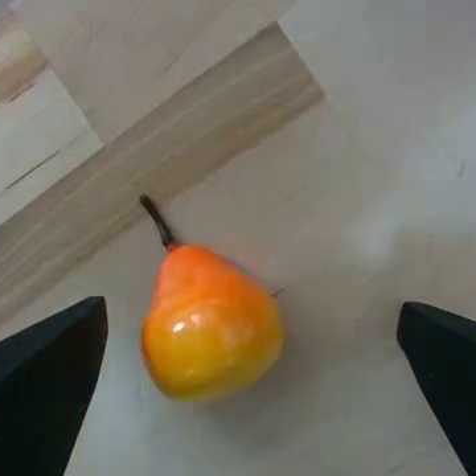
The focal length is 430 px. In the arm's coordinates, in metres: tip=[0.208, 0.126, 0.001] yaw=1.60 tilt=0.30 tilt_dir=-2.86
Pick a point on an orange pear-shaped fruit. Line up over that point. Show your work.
Orange pear-shaped fruit: pixel (212, 323)
Spot straight below the gripper: (257, 316)
Gap right in the image ≈ -0.010 m
Gap up in the image ≈ 0.003 m
Image right, in the arm's axes = (cos(yaw), sin(yaw)) = (cos(1.60), sin(1.60)) = (-0.029, 1.000)
Image up, in the arm's axes = (-sin(yaw), cos(yaw)) = (-1.000, -0.029)
Move = gap right · image right + gap up · image up = -0.010 · (-0.029, 1.000) + 0.003 · (-1.000, -0.029) = (-0.003, -0.010) m
Target = tip + move = (0.208, 0.126) + (-0.003, -0.010) = (0.205, 0.116) m
Length of the move = √((-0.003)² + (-0.010)²) = 0.010 m
Already lined up (within 0.02 m)? 0.010 < 0.02, so yes
